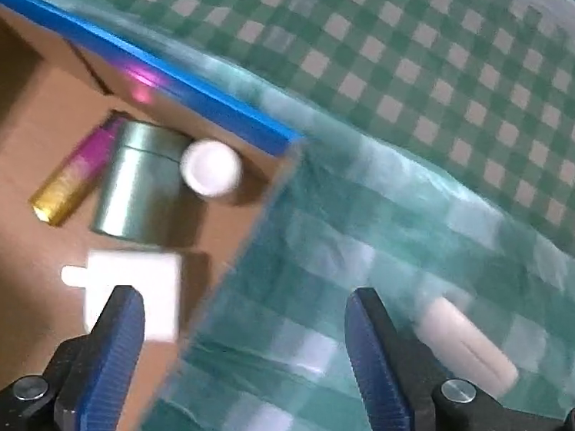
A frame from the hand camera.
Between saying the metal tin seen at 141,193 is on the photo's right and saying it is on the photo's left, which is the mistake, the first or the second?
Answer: the first
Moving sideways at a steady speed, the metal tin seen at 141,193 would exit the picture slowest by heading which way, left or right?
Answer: right
